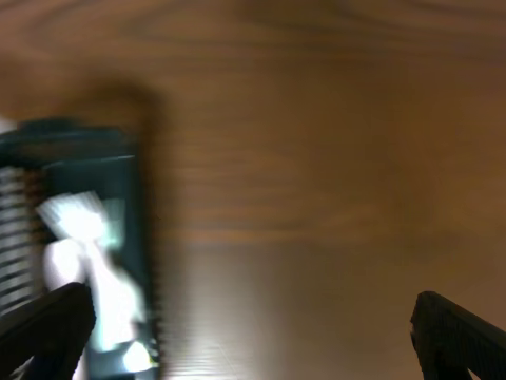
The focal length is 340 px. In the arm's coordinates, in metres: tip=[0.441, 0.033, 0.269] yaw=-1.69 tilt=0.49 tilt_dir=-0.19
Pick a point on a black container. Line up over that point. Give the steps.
Black container: at (55, 157)
Going straight down, the gripper lands at: (241, 236)
Offset right in the picture ≈ -0.189 m
Offset up in the picture ≈ 0.080 m
Picture right, in the arm's axes = (cos(yaw), sin(yaw)) = (cos(-1.69), sin(-1.69)) = (-0.119, -0.993)
Picture up, in the arm's axes = (-sin(yaw), cos(yaw)) = (0.993, -0.119)
Move = offset right × picture right + offset up × picture up = -0.189 × (-0.119, -0.993) + 0.080 × (0.993, -0.119) = (0.102, 0.178) m
Goal = tip + move = (0.441, 0.033) + (0.102, 0.178) = (0.543, 0.211) m
Distance to move = √(0.102² + 0.178²) = 0.205 m
Lined up to begin with (within 0.02 m)? 0.205 ≥ 0.02, so no
